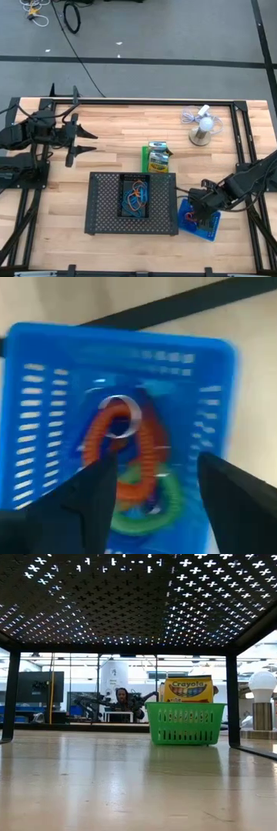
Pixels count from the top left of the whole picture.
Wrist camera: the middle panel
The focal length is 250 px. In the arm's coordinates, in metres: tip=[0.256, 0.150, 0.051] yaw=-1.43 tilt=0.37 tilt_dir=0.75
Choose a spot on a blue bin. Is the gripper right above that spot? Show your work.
Blue bin: at (34, 408)
Going straight down, the gripper lands at: (174, 439)
Offset right in the picture ≈ -0.080 m
Offset up in the picture ≈ 0.020 m
Picture right, in the arm's axes = (cos(yaw), sin(yaw)) = (cos(-1.43), sin(-1.43)) = (0.140, -0.990)
Picture up, in the arm's axes = (-sin(yaw), cos(yaw)) = (0.990, 0.140)
Move = offset right × picture right + offset up × picture up = -0.080 × (0.140, -0.990) + 0.020 × (0.990, 0.140) = (0.009, 0.082) m
Target = tip + move = (0.256, 0.150) + (0.009, 0.082) = (0.265, 0.232) m
Length of the move = √(0.009² + 0.082²) = 0.082 m
Lined up (within 0.02 m)? 0.082 ≥ 0.02, so no
